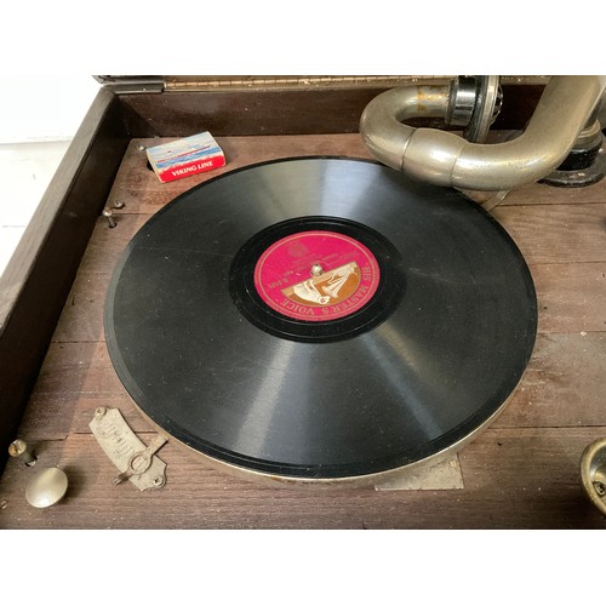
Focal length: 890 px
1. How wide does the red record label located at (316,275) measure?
3.0 in
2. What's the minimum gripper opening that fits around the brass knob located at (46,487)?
1.0 in
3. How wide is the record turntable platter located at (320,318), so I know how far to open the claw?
9.7 in
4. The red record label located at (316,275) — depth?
21.6 in
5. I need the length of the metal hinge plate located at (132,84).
2.0 in
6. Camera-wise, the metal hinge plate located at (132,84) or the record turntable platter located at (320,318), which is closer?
the record turntable platter
